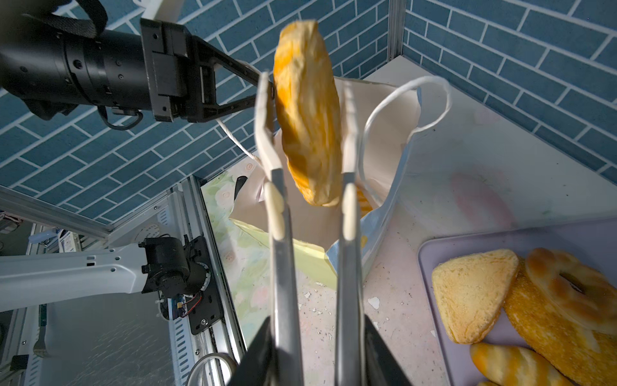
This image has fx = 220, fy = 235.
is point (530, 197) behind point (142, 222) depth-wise No.
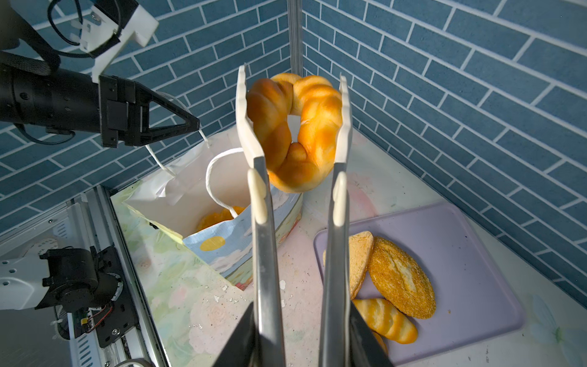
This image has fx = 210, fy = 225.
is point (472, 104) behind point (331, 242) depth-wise Yes.
